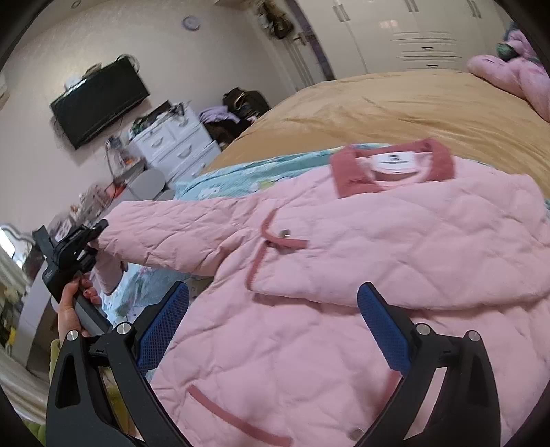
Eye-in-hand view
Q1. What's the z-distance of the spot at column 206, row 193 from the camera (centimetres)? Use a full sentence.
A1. From the look of it, the spot at column 206, row 193 is 63.1 cm from the camera.

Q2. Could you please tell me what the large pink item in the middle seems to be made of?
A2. Padded fabric

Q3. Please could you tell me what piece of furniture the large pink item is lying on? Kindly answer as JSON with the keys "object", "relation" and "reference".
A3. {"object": "large pink item", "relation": "on", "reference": "bed"}

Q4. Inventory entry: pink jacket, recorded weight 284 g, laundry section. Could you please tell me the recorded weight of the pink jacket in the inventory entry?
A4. 284 g

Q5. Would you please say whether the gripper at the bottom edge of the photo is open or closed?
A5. Open

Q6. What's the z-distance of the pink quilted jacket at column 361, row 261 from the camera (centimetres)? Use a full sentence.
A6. In camera coordinates, the pink quilted jacket at column 361, row 261 has a depth of 20.7 cm.

